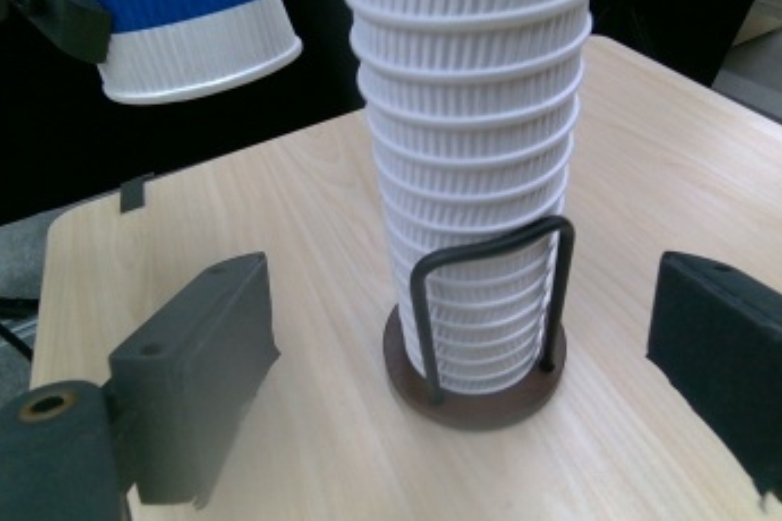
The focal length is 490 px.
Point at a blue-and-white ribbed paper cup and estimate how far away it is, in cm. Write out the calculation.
Location: (202, 39)
Edge pixels: (112, 40), (300, 40)
Size in pixels = 300 - 112 = 188 px
Real size ≈ 6.4 cm
Distance = focal length × real size / size in pixels = 490 × 6.4 / 188 = 16.7 cm
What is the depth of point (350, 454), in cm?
26.3
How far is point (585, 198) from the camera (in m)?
0.381
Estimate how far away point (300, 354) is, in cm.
31.0
